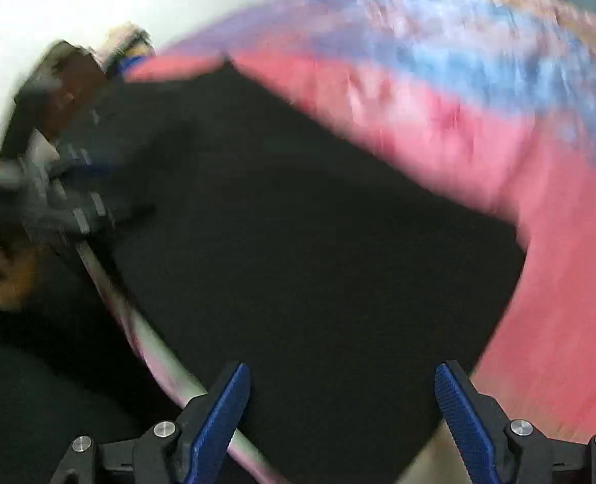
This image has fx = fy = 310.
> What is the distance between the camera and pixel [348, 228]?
173 mm
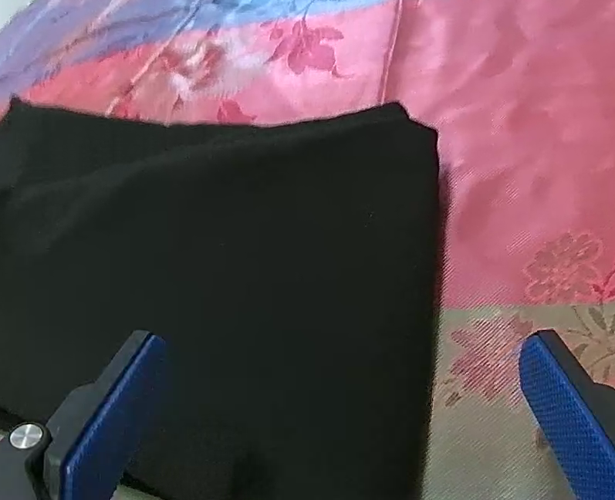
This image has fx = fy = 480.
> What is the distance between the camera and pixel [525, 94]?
227 mm
